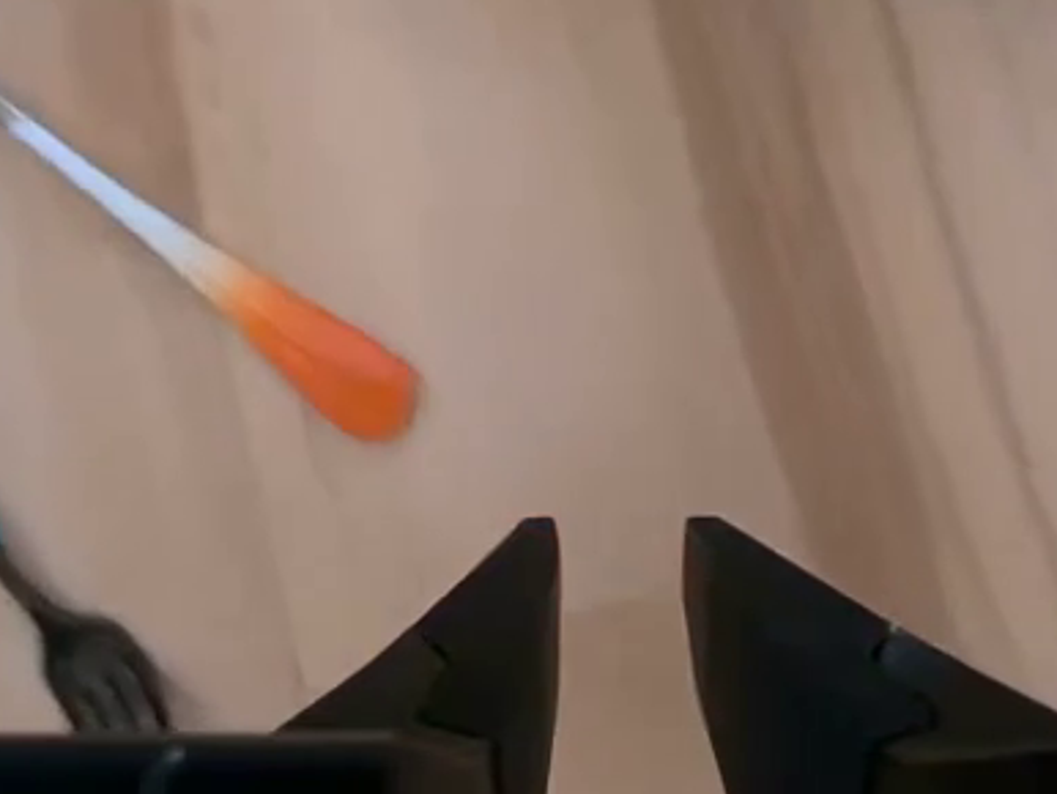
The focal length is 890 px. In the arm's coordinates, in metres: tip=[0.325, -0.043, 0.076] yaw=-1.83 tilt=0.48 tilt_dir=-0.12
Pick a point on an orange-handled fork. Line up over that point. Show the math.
Orange-handled fork: pixel (132, 225)
Spot straight below the gripper: (626, 530)
Error right in the image ≈ -0.110 m
Error up in the image ≈ 0.066 m
Image right, in the arm's axes = (cos(yaw), sin(yaw)) = (cos(-1.83), sin(-1.83)) = (-0.256, -0.967)
Image up, in the arm's axes = (-sin(yaw), cos(yaw)) = (0.967, -0.256)
Move = error right * image right + error up * image up = -0.110 * (-0.256, -0.967) + 0.066 * (0.967, -0.256) = (0.092, 0.089) m
New position = tip + move = (0.325, -0.043) + (0.092, 0.089) = (0.417, 0.046) m
Length of the move = sqrt(0.092^2 + 0.089^2) = 0.128 m
Lined up to begin with (within 0.02 m)? 0.128 >= 0.02, so no
